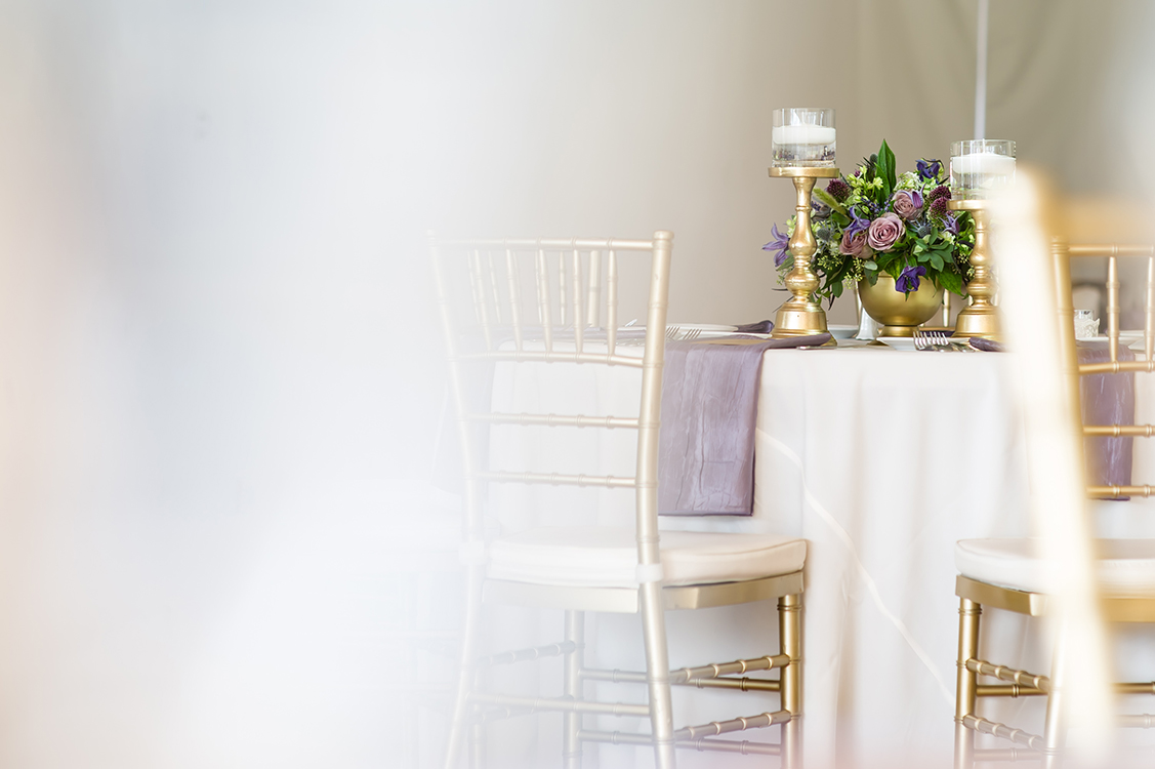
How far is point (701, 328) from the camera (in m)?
5.843
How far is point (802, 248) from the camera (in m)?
5.614
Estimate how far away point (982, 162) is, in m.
5.565
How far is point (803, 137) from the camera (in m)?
5.618
